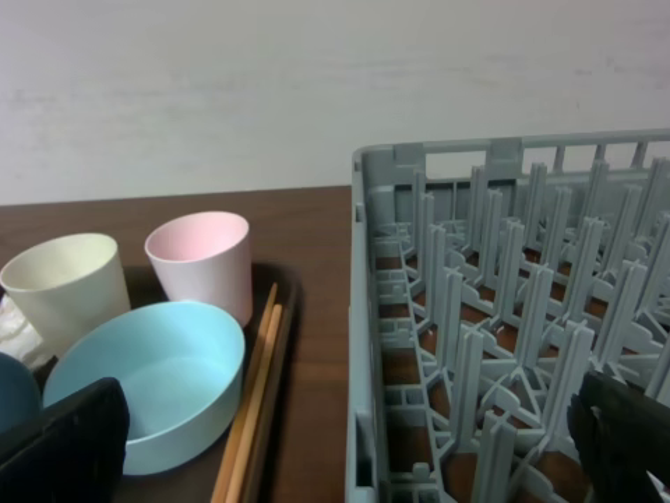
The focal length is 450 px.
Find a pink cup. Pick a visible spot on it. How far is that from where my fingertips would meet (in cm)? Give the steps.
Where the fingertips would meet: pixel (341, 416), depth ≈ 9.5 cm
Pink cup: pixel (198, 245), depth ≈ 37.6 cm
Ahead = object depth − fingertip depth = 37.6 − 9.5 = 28.1 cm
Right of the fingertips ≈ -11.9 cm
Down from the fingertips ≈ -3.9 cm
Straight-line distance = √(ahead² + right² + down²) = √(28.1² + (-11.9)² + (-3.9)²) = 30.8 cm
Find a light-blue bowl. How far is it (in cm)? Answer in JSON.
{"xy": [168, 348], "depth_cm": 33.6}
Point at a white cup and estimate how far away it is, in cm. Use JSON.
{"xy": [59, 292], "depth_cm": 29.7}
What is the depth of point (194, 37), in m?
0.540
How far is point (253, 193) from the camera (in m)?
0.622
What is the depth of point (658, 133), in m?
0.421
